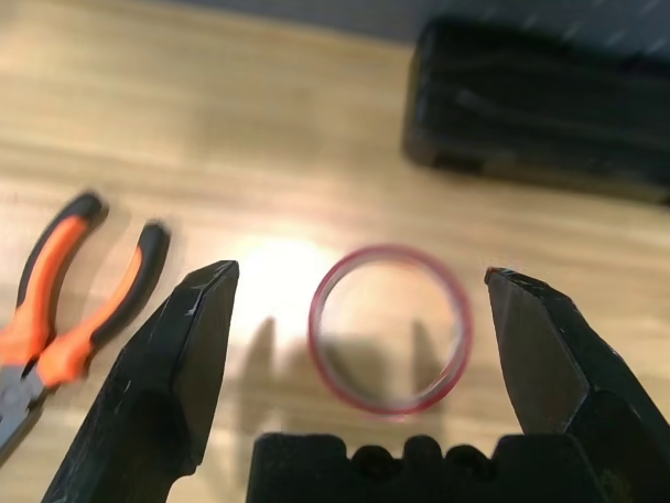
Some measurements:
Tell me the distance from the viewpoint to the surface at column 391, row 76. 267 millimetres.
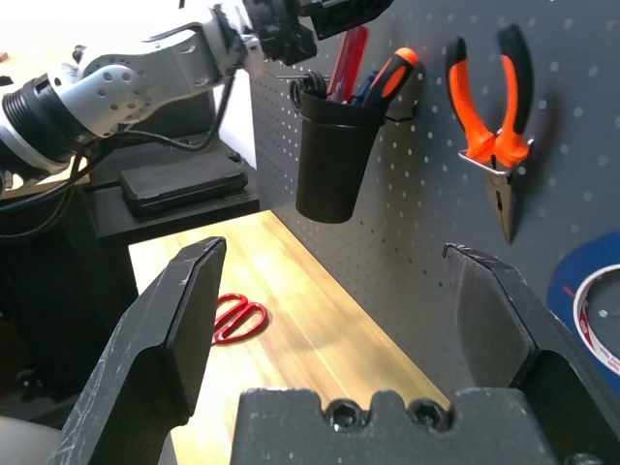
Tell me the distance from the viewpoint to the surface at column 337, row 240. 588 millimetres.
